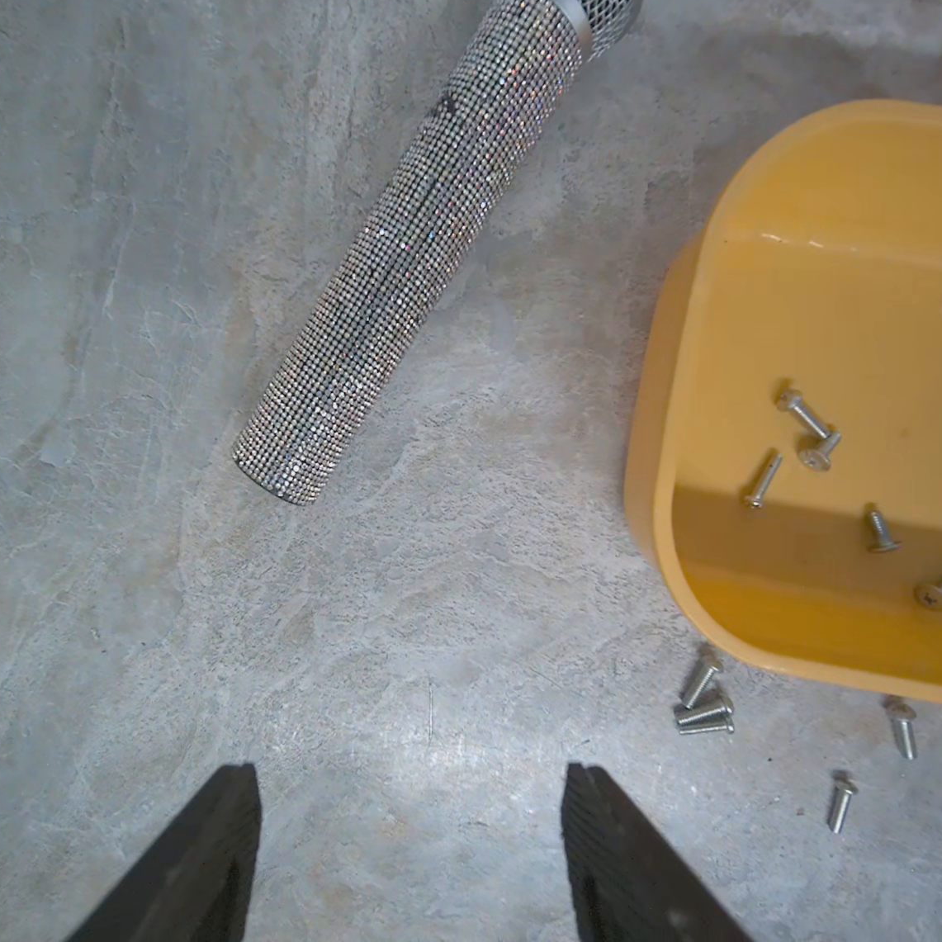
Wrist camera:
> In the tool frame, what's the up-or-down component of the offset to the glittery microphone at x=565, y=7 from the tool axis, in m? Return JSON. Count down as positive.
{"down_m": -0.133}
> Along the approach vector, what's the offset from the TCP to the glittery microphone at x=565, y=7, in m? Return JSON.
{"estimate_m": 0.164}
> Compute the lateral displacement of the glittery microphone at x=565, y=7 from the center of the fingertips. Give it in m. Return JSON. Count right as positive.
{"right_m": 0.049}
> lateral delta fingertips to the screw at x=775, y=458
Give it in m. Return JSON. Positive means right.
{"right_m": 0.147}
